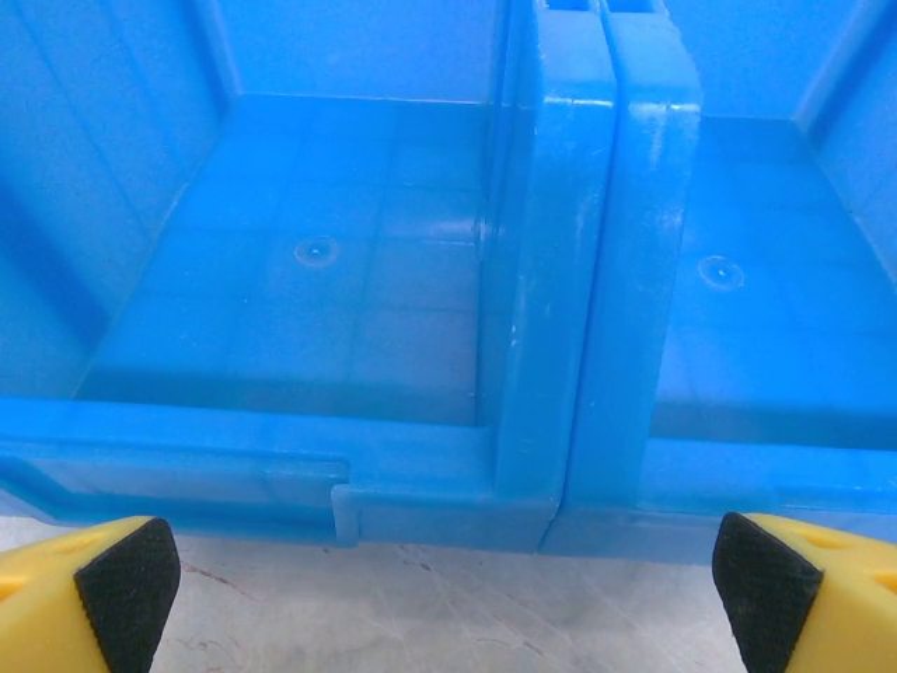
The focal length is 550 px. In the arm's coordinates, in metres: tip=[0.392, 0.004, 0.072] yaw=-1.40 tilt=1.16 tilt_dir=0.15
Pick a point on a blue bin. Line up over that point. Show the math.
Blue bin: pixel (351, 279)
Spot straight below the gripper: (436, 626)
Offset right in the image: about -0.032 m
Offset up in the image: about 0.115 m
Image right, in the arm's axes = (cos(yaw), sin(yaw)) = (cos(-1.40), sin(-1.40)) = (0.170, -0.985)
Image up, in the arm's axes = (-sin(yaw), cos(yaw)) = (0.985, 0.170)
Move = offset right * image right + offset up * image up = -0.032 * (0.170, -0.985) + 0.115 * (0.985, 0.170) = (0.108, 0.051) m
Target = tip + move = (0.392, 0.004) + (0.108, 0.051) = (0.500, 0.055) m
Distance to move = sqrt(0.108^2 + 0.051^2) = 0.119 m
Lined up to begin with (within 0.02 m)? 0.119 >= 0.02, so no
